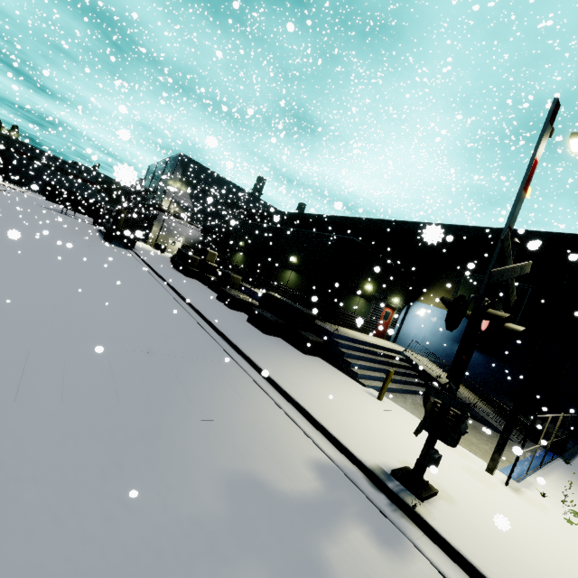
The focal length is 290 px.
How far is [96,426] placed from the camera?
4.40 metres

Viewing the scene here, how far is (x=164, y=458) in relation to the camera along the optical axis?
4.30 metres

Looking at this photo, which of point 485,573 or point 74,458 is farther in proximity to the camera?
point 485,573

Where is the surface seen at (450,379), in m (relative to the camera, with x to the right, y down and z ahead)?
(3.02, 1.70, 5.42)

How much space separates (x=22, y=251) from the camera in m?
12.9

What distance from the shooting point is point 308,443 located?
629 cm

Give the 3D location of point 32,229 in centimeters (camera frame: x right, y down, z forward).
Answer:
(-1718, -396, 1933)

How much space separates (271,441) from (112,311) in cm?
724

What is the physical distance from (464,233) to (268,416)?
61.1ft

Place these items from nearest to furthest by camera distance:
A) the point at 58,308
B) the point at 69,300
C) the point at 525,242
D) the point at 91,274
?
the point at 58,308
the point at 69,300
the point at 91,274
the point at 525,242

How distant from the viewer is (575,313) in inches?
387

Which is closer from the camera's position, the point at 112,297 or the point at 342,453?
the point at 342,453

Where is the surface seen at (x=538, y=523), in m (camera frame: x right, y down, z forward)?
(5.37, 5.04, 6.21)

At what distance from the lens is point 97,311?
925 centimetres

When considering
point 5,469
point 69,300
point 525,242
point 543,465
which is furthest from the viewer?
point 525,242

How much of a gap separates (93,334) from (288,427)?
549cm

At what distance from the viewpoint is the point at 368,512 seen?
15.9 ft

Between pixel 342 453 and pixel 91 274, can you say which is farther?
pixel 91 274

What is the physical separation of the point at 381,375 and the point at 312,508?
9.84 metres

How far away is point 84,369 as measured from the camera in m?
5.74

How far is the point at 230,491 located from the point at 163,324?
7.48 metres

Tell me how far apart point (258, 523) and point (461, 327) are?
18.9m

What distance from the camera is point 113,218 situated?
94.1 feet
